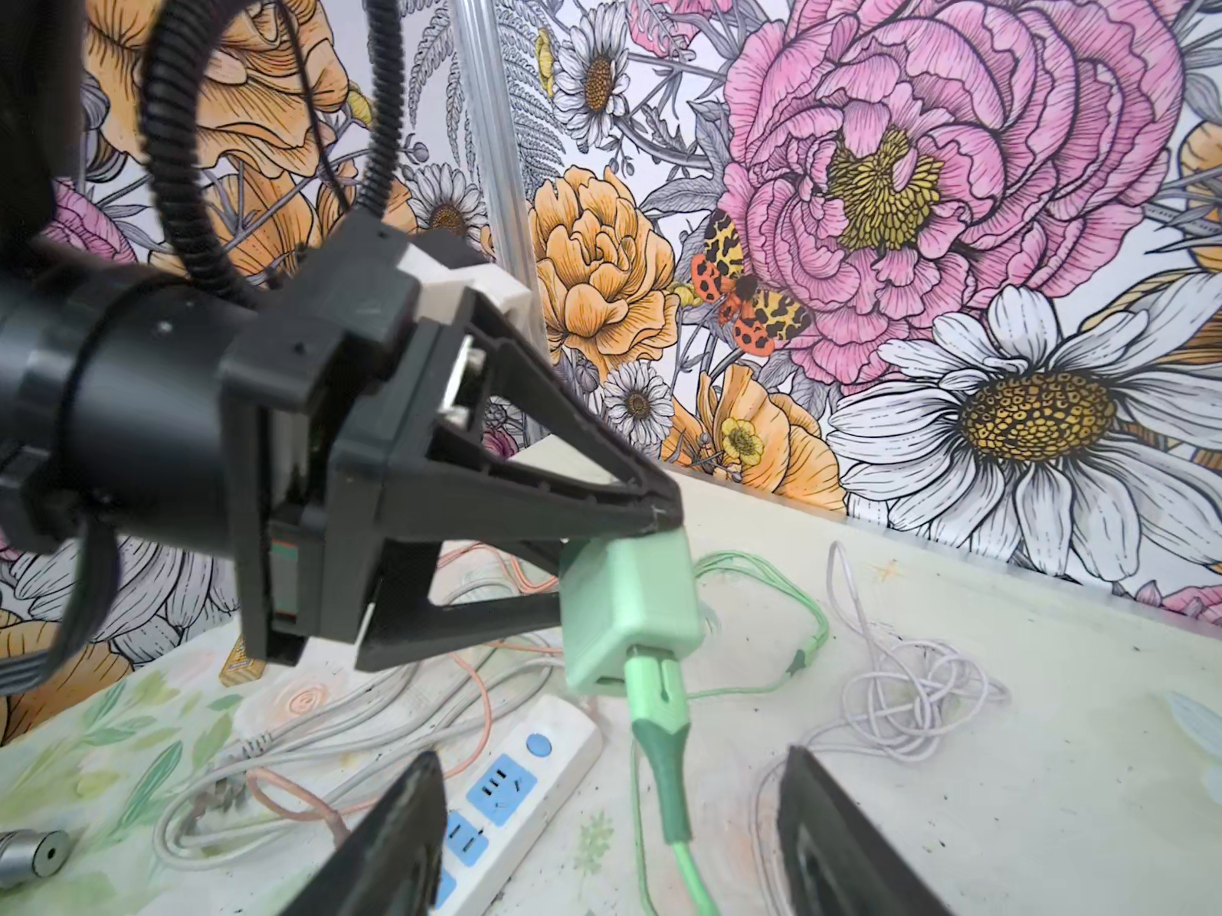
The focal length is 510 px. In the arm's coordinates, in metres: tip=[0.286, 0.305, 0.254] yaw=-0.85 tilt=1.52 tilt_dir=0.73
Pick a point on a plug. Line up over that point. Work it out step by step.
Plug: at (627, 614)
Spot straight below the gripper: below the picture
Gap right in the picture ≈ 0.005 m
Gap up in the picture ≈ 0.036 m
Picture right, in the arm's axes = (cos(yaw), sin(yaw)) = (cos(-0.85), sin(-0.85)) = (0.660, -0.751)
Picture up, in the arm's axes = (-sin(yaw), cos(yaw)) = (0.751, 0.660)
Move = gap right × picture right + gap up × picture up = 0.005 × (0.660, -0.751) + 0.036 × (0.751, 0.660) = (0.030, 0.020) m
Goal = tip + move = (0.286, 0.305) + (0.030, 0.020) = (0.316, 0.325) m
Length of the move = √(0.030² + 0.020²) = 0.036 m
Lined up before the move (within 0.02 m)? 0.036 ≥ 0.02, so no
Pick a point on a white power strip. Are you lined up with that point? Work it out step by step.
White power strip: at (519, 792)
Spot straight below the gripper: below the picture
Gap right in the picture ≈ -0.079 m
Gap up in the picture ≈ 0.136 m
Picture right, in the arm's axes = (cos(yaw), sin(yaw)) = (cos(-0.85), sin(-0.85)) = (0.660, -0.751)
Picture up, in the arm's axes = (-sin(yaw), cos(yaw)) = (0.751, 0.660)
Move = gap right × picture right + gap up × picture up = -0.079 × (0.660, -0.751) + 0.136 × (0.751, 0.660) = (0.050, 0.149) m
Goal = tip + move = (0.286, 0.305) + (0.050, 0.149) = (0.336, 0.454) m
Length of the move = √(0.050² + 0.149²) = 0.157 m
Lined up (within 0.02 m)? 0.157 ≥ 0.02, so no
